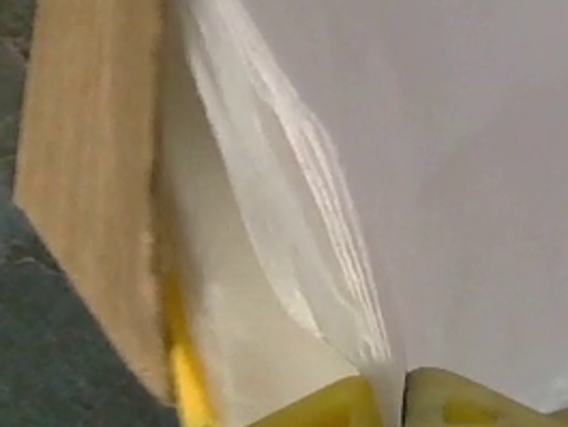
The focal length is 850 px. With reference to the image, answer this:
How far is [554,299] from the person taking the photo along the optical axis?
0.416 feet

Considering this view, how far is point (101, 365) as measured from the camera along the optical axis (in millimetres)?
172

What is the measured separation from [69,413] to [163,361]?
81 mm

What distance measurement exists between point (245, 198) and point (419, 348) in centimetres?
3.2

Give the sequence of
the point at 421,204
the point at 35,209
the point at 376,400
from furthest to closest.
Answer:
the point at 35,209 → the point at 421,204 → the point at 376,400

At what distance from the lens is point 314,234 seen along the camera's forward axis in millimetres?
102

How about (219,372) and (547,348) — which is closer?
(219,372)

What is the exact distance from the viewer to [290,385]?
0.105 metres

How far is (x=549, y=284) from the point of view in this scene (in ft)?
0.416

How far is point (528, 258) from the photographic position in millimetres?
125

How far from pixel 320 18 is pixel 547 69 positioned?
44mm

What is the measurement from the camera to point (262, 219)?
10.1 cm

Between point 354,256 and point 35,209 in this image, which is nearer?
point 354,256

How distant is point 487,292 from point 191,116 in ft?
0.167

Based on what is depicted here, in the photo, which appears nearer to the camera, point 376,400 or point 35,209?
point 376,400

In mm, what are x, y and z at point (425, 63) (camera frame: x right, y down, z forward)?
(19, -21, 113)

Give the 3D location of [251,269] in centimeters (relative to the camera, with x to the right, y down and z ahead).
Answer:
(-0.4, 0.6, 10.3)

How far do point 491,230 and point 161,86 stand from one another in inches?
2.14

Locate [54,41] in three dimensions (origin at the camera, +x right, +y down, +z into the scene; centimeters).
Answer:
(-3.2, -2.4, 12.2)

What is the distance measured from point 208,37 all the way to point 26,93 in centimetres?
5.6

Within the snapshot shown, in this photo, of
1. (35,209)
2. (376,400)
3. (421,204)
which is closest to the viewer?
(376,400)

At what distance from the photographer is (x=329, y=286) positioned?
0.103 metres

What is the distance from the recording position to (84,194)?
0.369 ft
